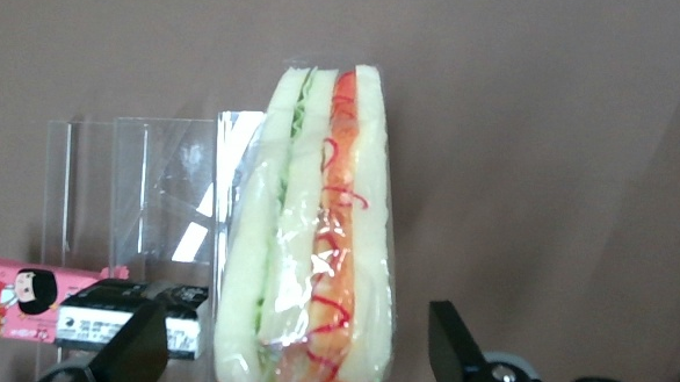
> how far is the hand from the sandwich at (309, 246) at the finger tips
3 cm, roughly.
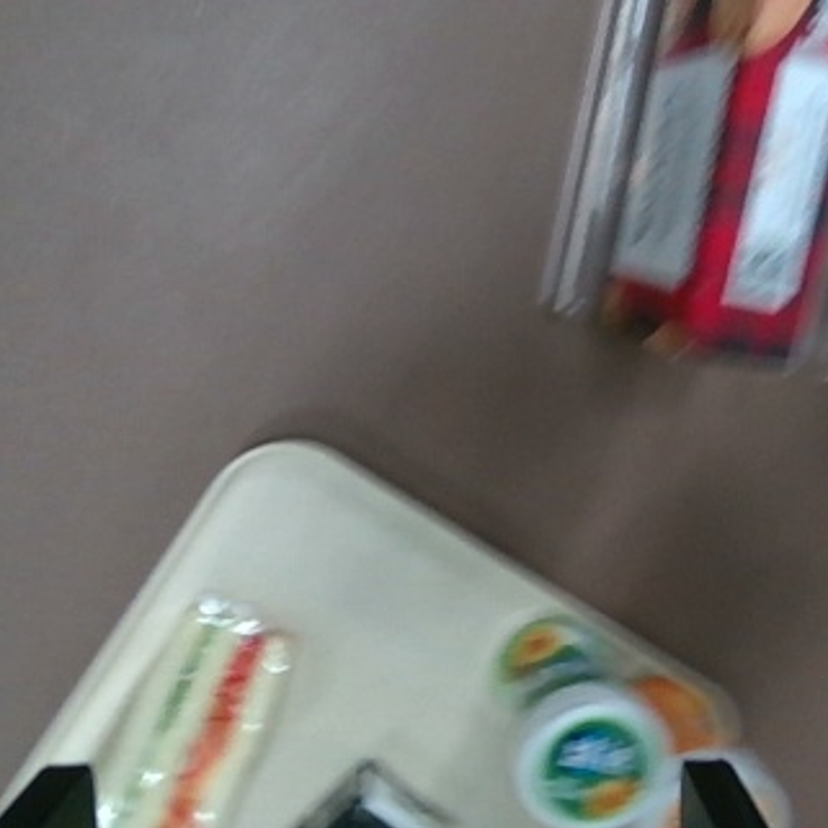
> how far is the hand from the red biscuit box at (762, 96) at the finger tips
22 cm, roughly.
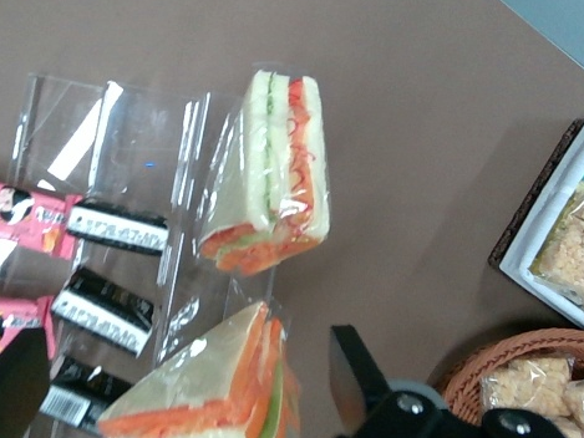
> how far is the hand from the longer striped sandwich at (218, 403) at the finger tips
13 cm, roughly.
